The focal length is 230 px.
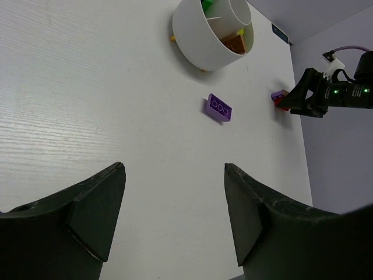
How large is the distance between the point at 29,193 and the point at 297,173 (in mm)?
645

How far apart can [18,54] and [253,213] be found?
31.7cm

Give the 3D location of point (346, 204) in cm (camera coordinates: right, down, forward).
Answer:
(48.1, 18.0, 66.2)

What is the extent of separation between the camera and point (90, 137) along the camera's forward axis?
30.6 centimetres

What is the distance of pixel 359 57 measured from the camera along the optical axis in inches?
27.08

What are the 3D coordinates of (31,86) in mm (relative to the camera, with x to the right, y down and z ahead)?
(-182, -68, 273)

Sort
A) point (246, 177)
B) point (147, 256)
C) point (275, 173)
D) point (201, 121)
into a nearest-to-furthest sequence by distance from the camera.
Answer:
point (246, 177) < point (147, 256) < point (201, 121) < point (275, 173)

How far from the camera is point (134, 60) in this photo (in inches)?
14.74

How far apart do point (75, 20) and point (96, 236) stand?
0.329 m

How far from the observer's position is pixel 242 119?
0.534 m

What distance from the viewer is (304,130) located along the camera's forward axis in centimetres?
78.1

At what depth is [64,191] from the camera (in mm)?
95

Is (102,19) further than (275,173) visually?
No

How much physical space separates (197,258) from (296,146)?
0.472 m

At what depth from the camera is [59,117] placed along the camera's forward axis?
0.939 ft

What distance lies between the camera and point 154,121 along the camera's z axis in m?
0.376

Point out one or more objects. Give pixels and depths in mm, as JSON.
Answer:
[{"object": "dish", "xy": [201, 43], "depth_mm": 388}]

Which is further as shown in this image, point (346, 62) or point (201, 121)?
point (346, 62)
